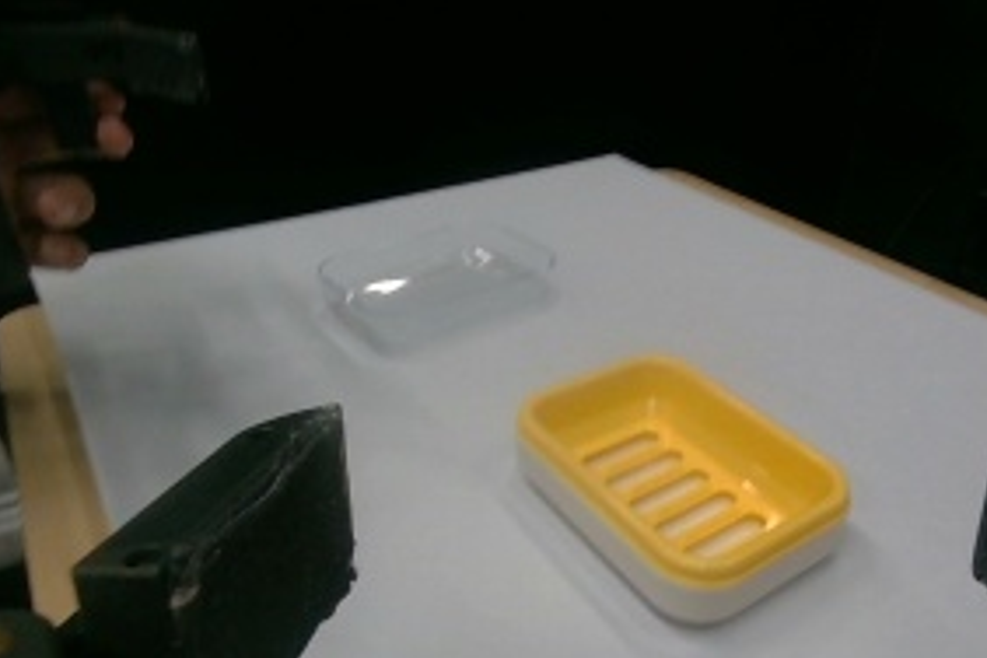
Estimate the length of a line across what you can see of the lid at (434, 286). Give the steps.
Real span ≈ 15.0 cm
Edges: (339, 312), (552, 255)
Span in the image = sqrt((552 - 339)^2 + (312 - 255)^2) = 220 px
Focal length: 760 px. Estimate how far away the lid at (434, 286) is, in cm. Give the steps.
Distance = focal length * real span / span in the image = 760 * 15.0 / 220 = 51.8 cm
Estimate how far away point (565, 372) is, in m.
0.426
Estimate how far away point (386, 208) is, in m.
0.621
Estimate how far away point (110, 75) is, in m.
0.296
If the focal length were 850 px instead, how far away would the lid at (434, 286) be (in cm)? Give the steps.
Distance = focal length * real span / span in the image = 850 * 15.0 / 220 = 58.0 cm
